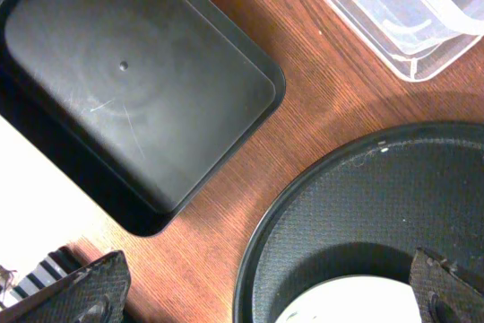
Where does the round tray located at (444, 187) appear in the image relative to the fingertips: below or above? above
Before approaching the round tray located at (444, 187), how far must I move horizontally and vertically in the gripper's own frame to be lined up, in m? right 0.157, then down 0.065
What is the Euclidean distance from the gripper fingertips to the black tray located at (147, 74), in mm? 239
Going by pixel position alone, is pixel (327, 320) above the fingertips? no
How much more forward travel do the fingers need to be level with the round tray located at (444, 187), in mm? 156
